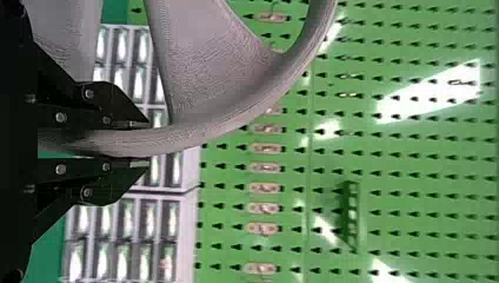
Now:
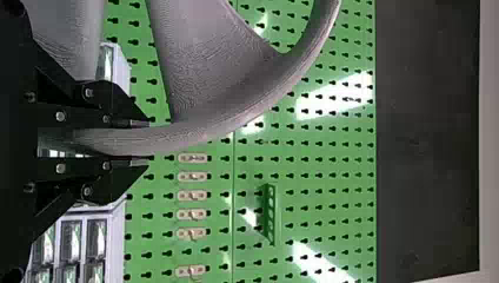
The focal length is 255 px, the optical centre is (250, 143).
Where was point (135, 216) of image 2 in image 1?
[206, 205]
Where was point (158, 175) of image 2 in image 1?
[229, 164]
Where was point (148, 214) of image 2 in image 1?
[219, 203]
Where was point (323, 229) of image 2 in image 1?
[420, 242]
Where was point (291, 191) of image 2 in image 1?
[377, 192]
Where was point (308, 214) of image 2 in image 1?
[401, 220]
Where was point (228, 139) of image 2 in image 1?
[304, 130]
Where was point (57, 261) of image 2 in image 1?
[135, 236]
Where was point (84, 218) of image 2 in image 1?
[159, 198]
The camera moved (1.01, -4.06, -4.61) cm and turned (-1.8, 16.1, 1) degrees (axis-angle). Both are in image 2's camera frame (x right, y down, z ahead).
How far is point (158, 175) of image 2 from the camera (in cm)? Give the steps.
In image 1: (229, 164)
Lens distortion: small
Without the rotation = (229, 164) rotated by (1.8, -16.1, -1) degrees = (154, 158)
Disparity in y = 158 - 175 = -17 px
Pixels from centre = 158 - 143 = 15 px
Depth = (focal length * move down - pixels from centre * move ahead) / disparity = (255 * (-4.06) - 15 * (-4.61)) / (-17) = (-1035.3 - (-69.15)) / (-17) = -966.15 / (-17) = 56.8 cm
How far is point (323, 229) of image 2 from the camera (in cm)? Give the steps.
In image 1: (420, 242)
Lens distortion: small
Without the rotation = (420, 242) rotated by (1.8, -16.1, -1) degrees = (331, 219)
Disparity in y = 219 - 229 = -10 px
Pixels from centre = 219 - 143 = 76 px
Depth = (focal length * move down - pixels from centre * move ahead) / disparity = (255 * (-4.06) - 76 * (-4.61)) / (-10) = (-1035.3 - (-350.36)) / (-10) = -684.94 / (-10) = 68.5 cm
